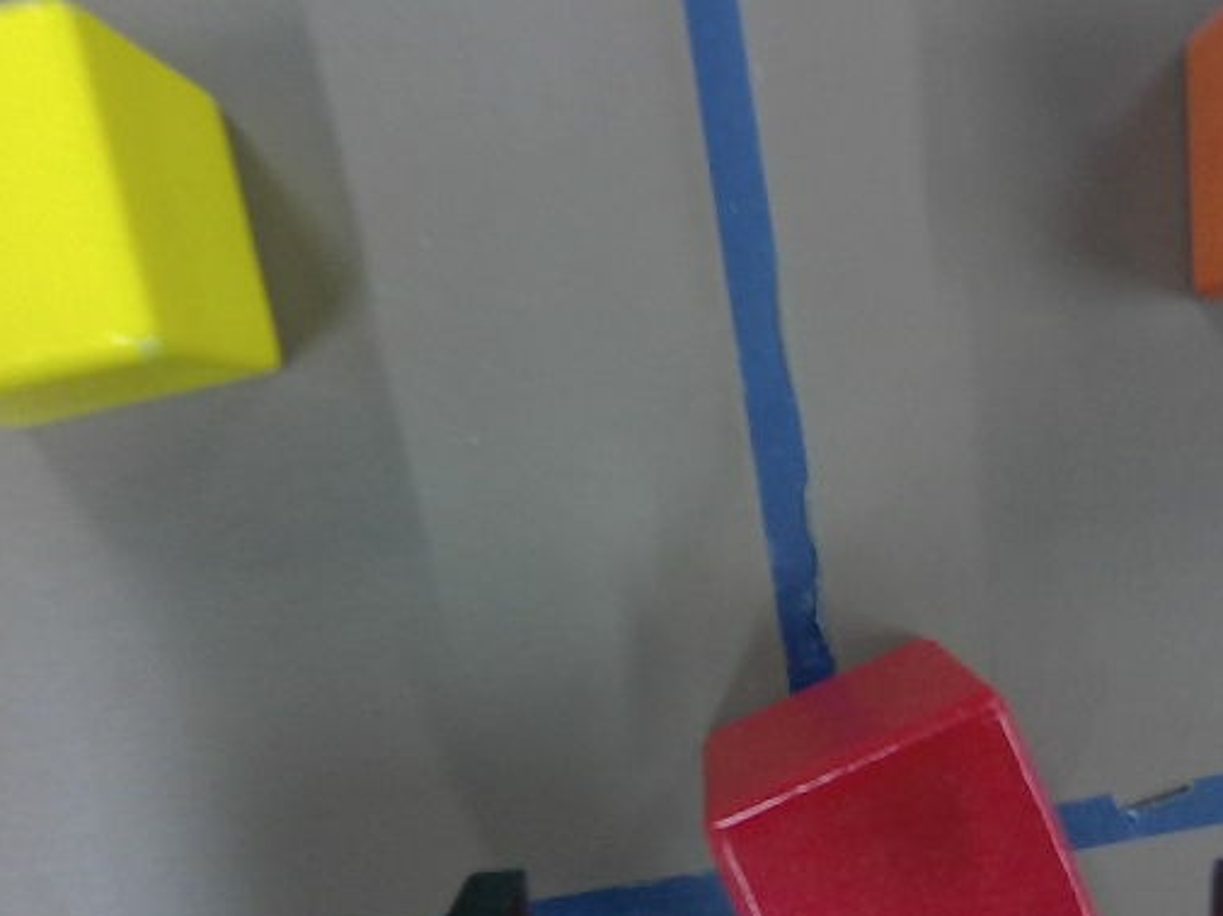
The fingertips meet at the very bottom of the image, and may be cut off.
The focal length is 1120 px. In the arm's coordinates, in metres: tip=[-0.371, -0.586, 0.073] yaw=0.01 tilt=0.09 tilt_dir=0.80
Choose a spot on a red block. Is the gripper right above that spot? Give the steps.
Red block: at (894, 859)
Going straight down, the gripper lands at: (836, 820)
Gap right in the image ≈ 0.010 m
Gap up in the image ≈ -0.007 m
Image right, in the arm's axes = (cos(yaw), sin(yaw)) = (cos(0.01), sin(0.01)) = (1.000, 0.010)
Image up, in the arm's axes = (-sin(yaw), cos(yaw)) = (-0.010, 1.000)
Move = gap right × image right + gap up × image up = 0.010 × (1.000, 0.010) + (-0.007) × (-0.010, 1.000) = (0.010, -0.007) m
Goal = tip + move = (-0.371, -0.586) + (0.010, -0.007) = (-0.361, -0.593) m
Length of the move = √(0.010² + (-0.007)²) = 0.012 m
Lined up (within 0.02 m)? 0.012 < 0.02, so yes
